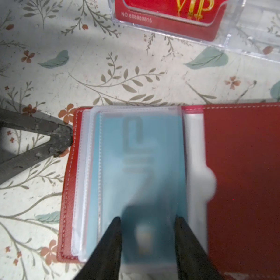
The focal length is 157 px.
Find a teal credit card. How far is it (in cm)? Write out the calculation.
Position in the image: (141, 157)
Opposite edges: (92, 185), (185, 189)
Size in the image = sqrt((185 - 92)^2 + (189 - 185)^2) = 93 px
True size ≈ 5.8 cm
Distance = focal length * true size / size in the image = 157 * 5.8 / 93 = 9.8 cm
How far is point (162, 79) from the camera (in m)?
0.13
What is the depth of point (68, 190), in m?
0.11
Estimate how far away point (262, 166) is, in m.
0.10
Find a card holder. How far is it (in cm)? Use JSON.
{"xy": [248, 181], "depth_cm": 9.8}
